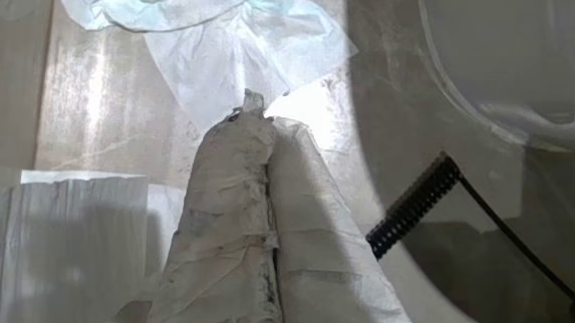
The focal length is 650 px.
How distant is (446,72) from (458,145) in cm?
7.2

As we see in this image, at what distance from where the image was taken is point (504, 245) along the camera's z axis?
657 millimetres

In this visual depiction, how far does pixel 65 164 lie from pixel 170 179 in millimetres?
101

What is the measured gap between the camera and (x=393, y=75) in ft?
2.135

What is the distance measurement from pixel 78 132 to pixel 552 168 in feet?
1.482

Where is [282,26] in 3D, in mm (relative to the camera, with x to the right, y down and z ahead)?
(-7, -129, 633)

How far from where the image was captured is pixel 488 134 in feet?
2.168

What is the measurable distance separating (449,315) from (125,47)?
403mm

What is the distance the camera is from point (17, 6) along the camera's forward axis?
0.505 metres

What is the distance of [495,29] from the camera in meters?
0.551

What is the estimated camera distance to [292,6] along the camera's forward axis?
0.636 m

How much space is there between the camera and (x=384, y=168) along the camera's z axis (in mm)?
645

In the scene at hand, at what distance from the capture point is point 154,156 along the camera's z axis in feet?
2.017

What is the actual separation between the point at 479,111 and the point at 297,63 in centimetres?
17.6

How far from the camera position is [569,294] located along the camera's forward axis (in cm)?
66.5

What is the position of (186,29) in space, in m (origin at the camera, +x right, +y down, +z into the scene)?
(-0.098, -0.125, 0.613)

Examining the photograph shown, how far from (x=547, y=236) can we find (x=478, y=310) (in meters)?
0.097

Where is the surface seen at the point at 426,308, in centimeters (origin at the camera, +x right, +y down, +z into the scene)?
(13.0, 14.2, 64.7)
